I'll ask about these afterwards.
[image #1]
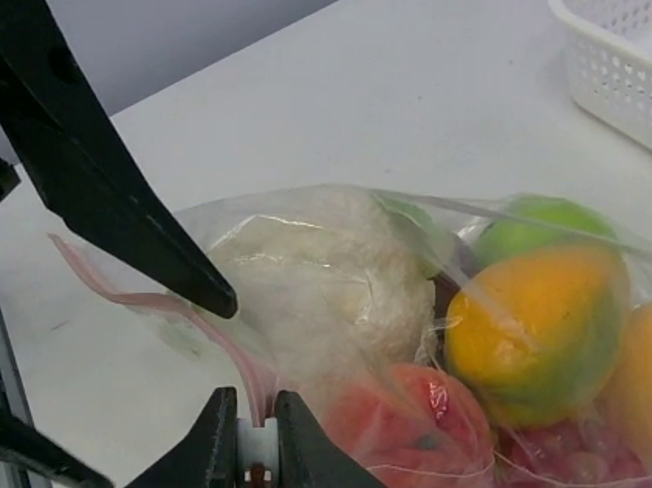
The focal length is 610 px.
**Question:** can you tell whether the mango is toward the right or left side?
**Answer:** right

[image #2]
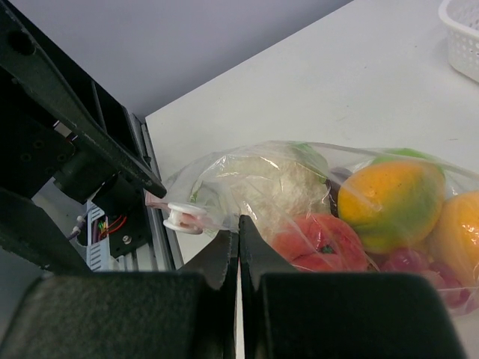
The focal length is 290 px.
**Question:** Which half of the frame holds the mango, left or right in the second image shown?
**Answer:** right

